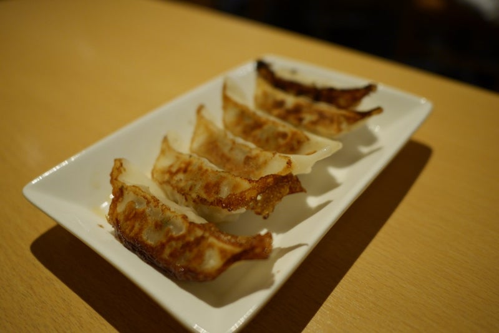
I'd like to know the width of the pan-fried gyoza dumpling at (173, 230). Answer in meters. 0.032 metres
